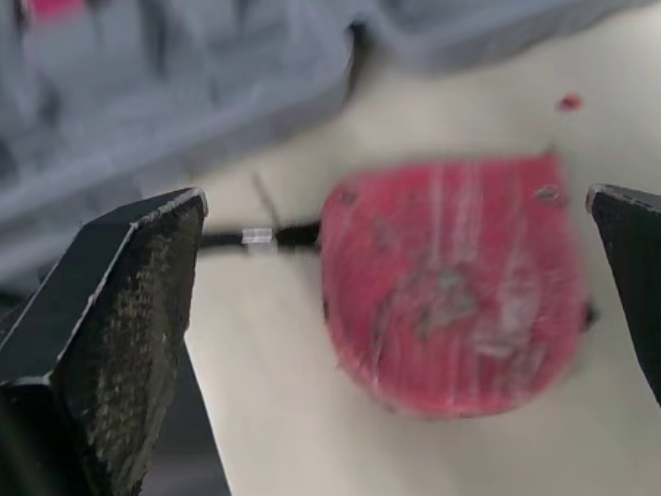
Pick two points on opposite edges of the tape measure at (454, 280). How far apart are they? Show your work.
Physical size ≈ 5.9 cm
Edges: (441, 160), (469, 415)
Size in the image = √((469 − 441)² + (415 − 160)²) = 257 px
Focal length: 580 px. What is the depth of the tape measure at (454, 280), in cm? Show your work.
Distance = focal length × physical size / size in the image = 580 × 5.9 / 257 = 13.3 cm
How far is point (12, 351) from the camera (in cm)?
5.7
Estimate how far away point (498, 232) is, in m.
0.136
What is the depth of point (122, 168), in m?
0.146
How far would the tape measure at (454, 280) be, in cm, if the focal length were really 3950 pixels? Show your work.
Distance = focal length × physical size / size in the image = 3950 × 5.9 / 257 = 90.7 cm
